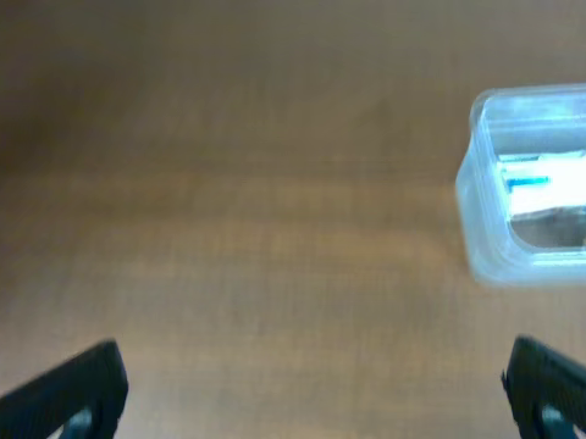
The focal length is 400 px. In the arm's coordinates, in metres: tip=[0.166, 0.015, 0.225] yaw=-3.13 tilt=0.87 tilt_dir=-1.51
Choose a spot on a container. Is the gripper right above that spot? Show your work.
Container: at (567, 127)
Going straight down, the gripper lands at: (333, 384)
Gap right in the image ≈ 0.194 m
Gap up in the image ≈ 0.196 m
Image right, in the arm's axes = (cos(yaw), sin(yaw)) = (cos(-3.13), sin(-3.13)) = (-1.000, -0.012)
Image up, in the arm's axes = (-sin(yaw), cos(yaw)) = (0.012, -1.000)
Move = gap right · image right + gap up · image up = 0.194 · (-1.000, -0.012) + 0.196 · (0.012, -1.000) = (-0.192, -0.198) m
Goal = tip + move = (0.166, 0.015) + (-0.192, -0.198) = (-0.026, -0.183) m
Distance to move = √((-0.192)² + (-0.198)²) = 0.276 m
Lined up (within 0.02 m)? 0.276 ≥ 0.02, so no
